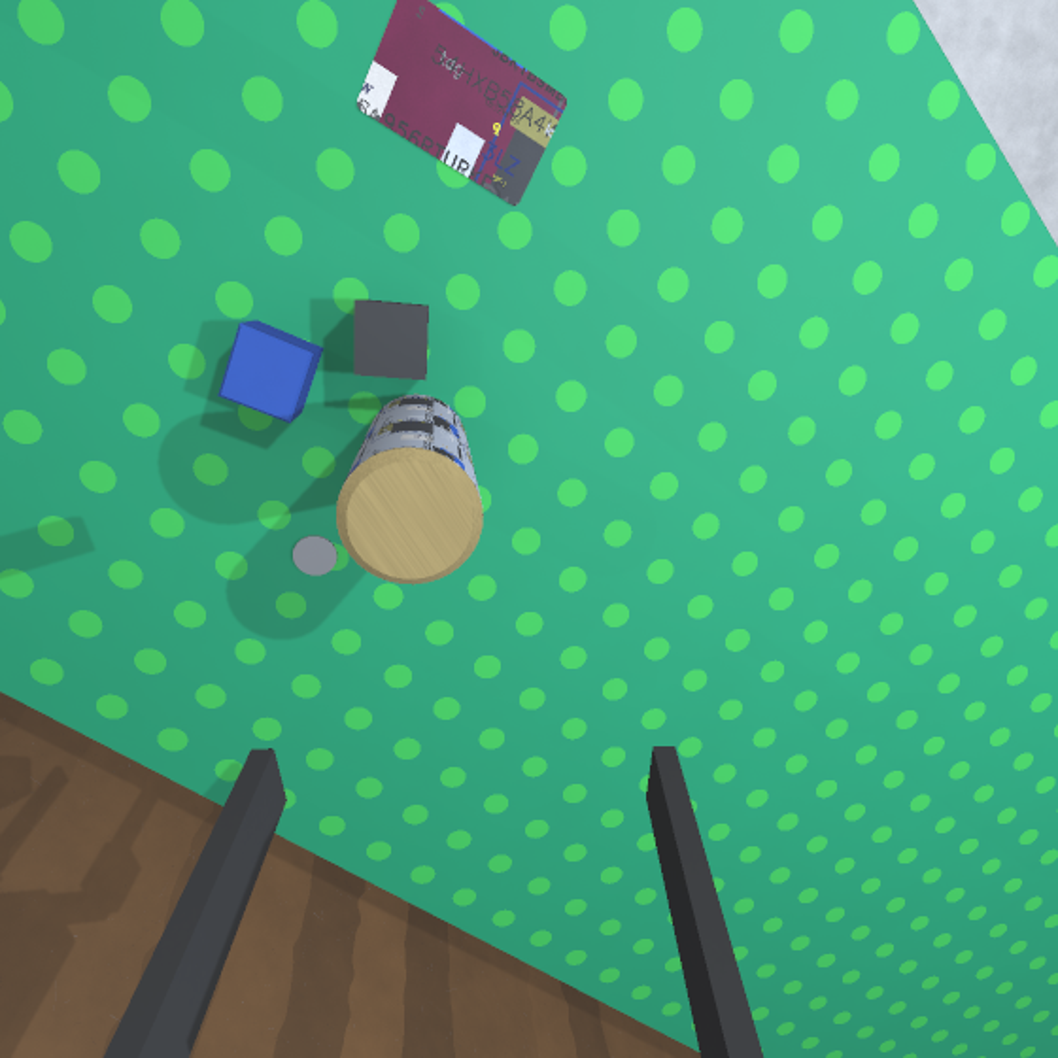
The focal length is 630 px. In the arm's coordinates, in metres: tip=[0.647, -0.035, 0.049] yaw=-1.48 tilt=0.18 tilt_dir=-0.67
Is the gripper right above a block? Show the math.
Block: pixel (390, 339)
Spot straight below the gripper: (450, 545)
Gap right in the image: about -0.023 m
Gap up in the image: about 0.067 m
Image right, in the arm's axes = (cos(yaw), sin(yaw)) = (cos(-1.48), sin(-1.48)) = (0.091, -0.996)
Image up, in the arm's axes = (-sin(yaw), cos(yaw)) = (0.996, 0.091)
Move = gap right * image right + gap up * image up = -0.023 * (0.091, -0.996) + 0.067 * (0.996, 0.091) = (0.065, 0.029) m
Goal = tip + move = (0.647, -0.035) + (0.065, 0.029) = (0.712, -0.006) m
Distance to move = sqrt(0.065^2 + 0.029^2) = 0.071 m
Lined up (within 0.02 m)? 0.071 >= 0.02, so no
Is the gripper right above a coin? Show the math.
Coin: pixel (314, 554)
Spot straight below the gripper: (450, 545)
Gap right in the image: about -0.076 m
Gap up in the image: about -0.054 m
Image right, in the arm's axes = (cos(yaw), sin(yaw)) = (cos(-1.48), sin(-1.48)) = (0.091, -0.996)
Image up, in the arm's axes = (-sin(yaw), cos(yaw)) = (0.996, 0.091)
Move = gap right * image right + gap up * image up = -0.076 * (0.091, -0.996) + (-0.054) * (0.996, 0.091) = (-0.061, 0.071) m
Goal = tip + move = (0.647, -0.035) + (-0.061, 0.071) = (0.586, 0.036) m
Distance to move = sqrt((-0.061)^2 + 0.071^2) = 0.094 m
Lined up (within 0.02 m)? 0.094 >= 0.02, so no
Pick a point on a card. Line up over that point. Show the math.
Card: pixel (460, 99)
Spot straight below the gripper: (450, 545)
Gap right in the image: about 0.015 m
Gap up in the image: about 0.173 m
Image right, in the arm's axes = (cos(yaw), sin(yaw)) = (cos(-1.48), sin(-1.48)) = (0.091, -0.996)
Image up, in the arm's axes = (-sin(yaw), cos(yaw)) = (0.996, 0.091)
Move = gap right * image right + gap up * image up = 0.015 * (0.091, -0.996) + 0.173 * (0.996, 0.091) = (0.174, 0.001) m
Goal = tip + move = (0.647, -0.035) + (0.174, 0.001) = (0.821, -0.034) m
Distance to move = sqrt(0.174^2 + 0.001^2) = 0.174 m
Lined up to begin with (within 0.02 m)? 0.174 >= 0.02, so no
